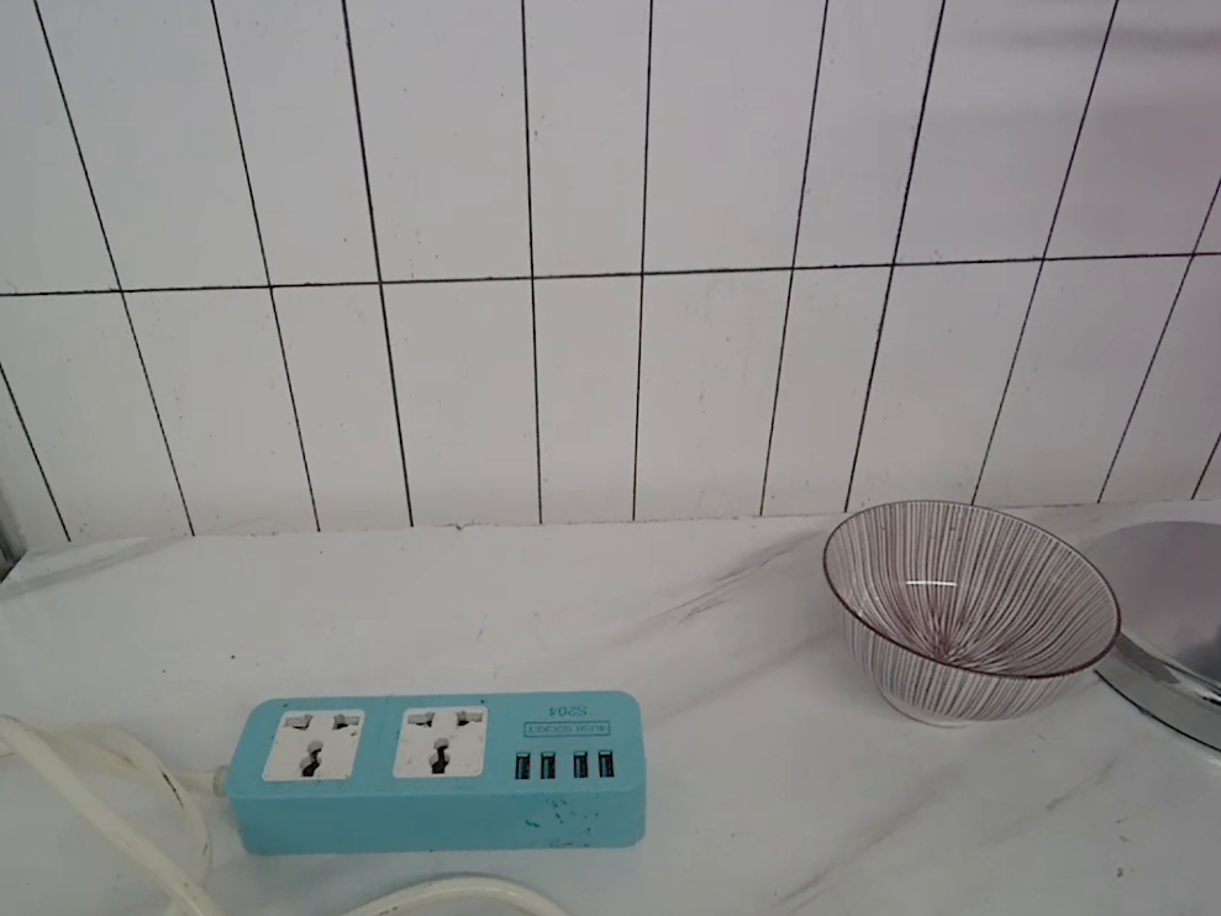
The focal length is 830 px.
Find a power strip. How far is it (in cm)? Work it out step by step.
Location: (357, 774)
Opposite edges: (226, 776), (644, 768)
Size in pixels = √((644 - 226)² + (776 - 768)²) = 418 px
Physical size ≈ 15.3 cm
Distance = focal length · physical size / size in pixels = 830 · 15.3 / 418 = 30.4 cm
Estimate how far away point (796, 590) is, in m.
0.430
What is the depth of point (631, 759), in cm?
30.6
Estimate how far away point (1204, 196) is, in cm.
40.2
